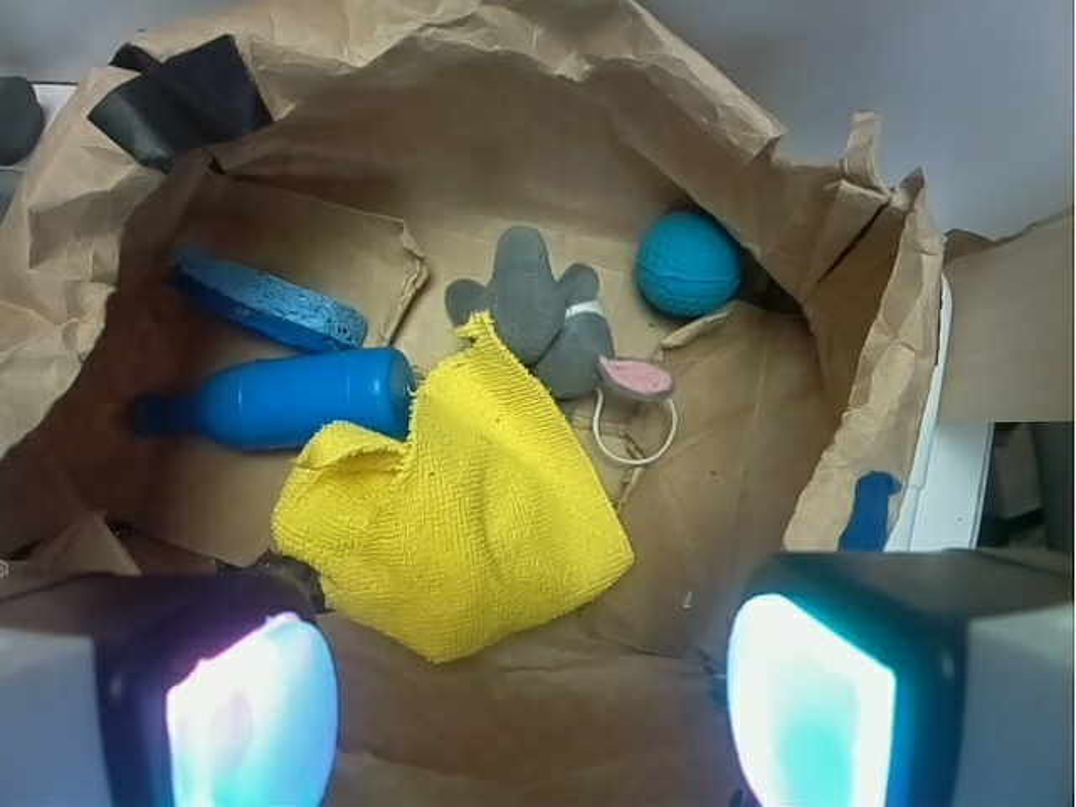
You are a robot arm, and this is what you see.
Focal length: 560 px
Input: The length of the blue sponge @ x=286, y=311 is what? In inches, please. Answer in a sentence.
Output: The span of the blue sponge @ x=286, y=311 along its longest direction is 3 inches.
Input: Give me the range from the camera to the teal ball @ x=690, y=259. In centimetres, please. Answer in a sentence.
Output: The range from the camera to the teal ball @ x=690, y=259 is 20 centimetres.
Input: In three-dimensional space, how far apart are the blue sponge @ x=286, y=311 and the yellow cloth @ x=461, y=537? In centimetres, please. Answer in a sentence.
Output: Between the blue sponge @ x=286, y=311 and the yellow cloth @ x=461, y=537, the distance is 10 centimetres.
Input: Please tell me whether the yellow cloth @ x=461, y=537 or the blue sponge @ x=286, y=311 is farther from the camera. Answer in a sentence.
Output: Of the yellow cloth @ x=461, y=537 and the blue sponge @ x=286, y=311, the one farther from the camera is the blue sponge.
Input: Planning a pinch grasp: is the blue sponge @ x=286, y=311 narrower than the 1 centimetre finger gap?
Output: Nope
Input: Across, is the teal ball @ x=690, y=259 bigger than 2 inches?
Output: Nope
